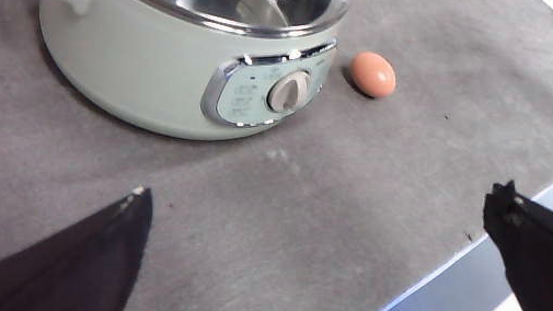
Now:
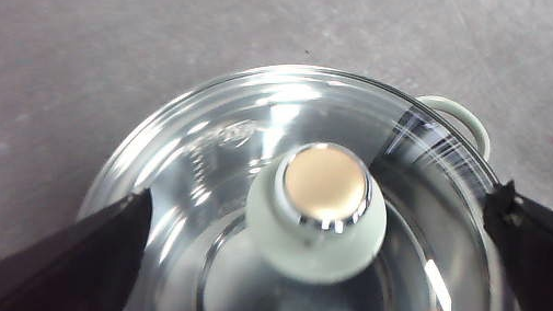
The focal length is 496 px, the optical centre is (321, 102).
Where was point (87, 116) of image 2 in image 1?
out of view
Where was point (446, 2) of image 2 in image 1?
out of view
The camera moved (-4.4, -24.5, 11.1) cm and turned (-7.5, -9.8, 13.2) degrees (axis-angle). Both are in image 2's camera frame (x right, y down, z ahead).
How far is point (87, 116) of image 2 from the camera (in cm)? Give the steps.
Same point in image 1: out of view, so can't triangulate
Depth by eye: about 46.6 cm
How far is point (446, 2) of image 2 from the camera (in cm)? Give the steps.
Same point in image 1: out of view, so can't triangulate
Depth by eye: about 64.1 cm
